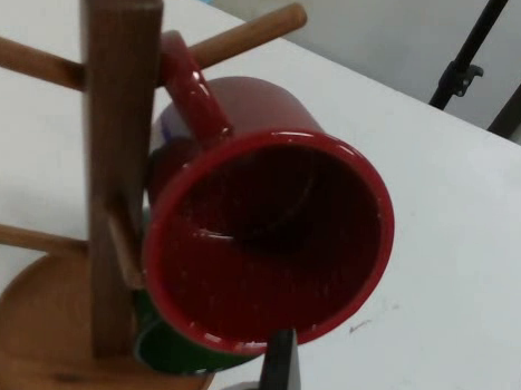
Setting something down next to the red mug but not between the brown wooden mug tree and the red mug, which side of the red mug should it go, right or left?
Answer:
right
If the camera photo were rotated 360 degrees, which side of the brown wooden mug tree would the red mug appear on: left or right?
Answer:
right
